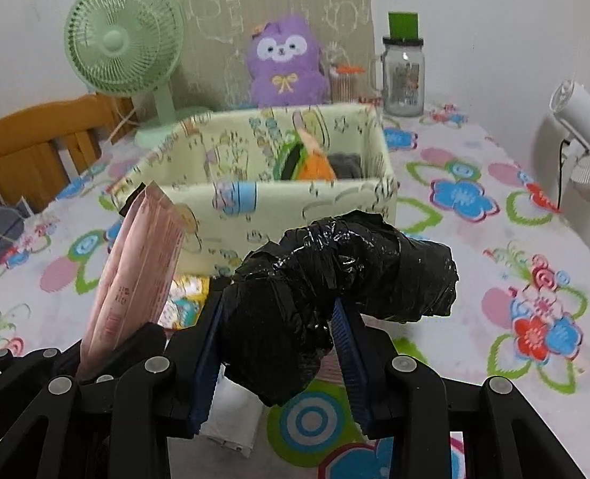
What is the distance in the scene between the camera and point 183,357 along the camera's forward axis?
8.1cm

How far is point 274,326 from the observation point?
10.0 centimetres

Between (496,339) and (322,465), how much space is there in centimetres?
14.2

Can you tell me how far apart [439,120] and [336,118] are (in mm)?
309

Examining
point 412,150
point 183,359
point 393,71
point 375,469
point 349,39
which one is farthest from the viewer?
point 349,39

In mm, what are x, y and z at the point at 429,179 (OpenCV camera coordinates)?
(158, -68, 359)

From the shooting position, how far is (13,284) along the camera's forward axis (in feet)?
0.922

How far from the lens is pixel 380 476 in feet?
0.460

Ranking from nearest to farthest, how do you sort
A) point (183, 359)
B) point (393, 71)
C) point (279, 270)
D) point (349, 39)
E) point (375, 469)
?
1. point (183, 359)
2. point (279, 270)
3. point (375, 469)
4. point (393, 71)
5. point (349, 39)

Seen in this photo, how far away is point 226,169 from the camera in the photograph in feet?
1.130

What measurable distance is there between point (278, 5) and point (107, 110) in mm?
450

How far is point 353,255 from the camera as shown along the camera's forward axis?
105 millimetres

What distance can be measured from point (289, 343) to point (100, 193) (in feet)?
1.451

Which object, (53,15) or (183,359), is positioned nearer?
(183,359)

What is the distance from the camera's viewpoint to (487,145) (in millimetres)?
421

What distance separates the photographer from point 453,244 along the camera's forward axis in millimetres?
273

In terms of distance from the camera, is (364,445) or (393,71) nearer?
(364,445)

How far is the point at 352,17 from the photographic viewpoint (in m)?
0.536

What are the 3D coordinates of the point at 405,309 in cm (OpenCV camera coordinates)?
(3.9, 2.5, 11.1)

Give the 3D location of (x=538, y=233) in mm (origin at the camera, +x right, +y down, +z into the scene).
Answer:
(246, -1, 266)

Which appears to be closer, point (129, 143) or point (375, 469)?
point (375, 469)

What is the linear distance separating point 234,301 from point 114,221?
32.9 centimetres

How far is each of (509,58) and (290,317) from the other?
78.0 centimetres
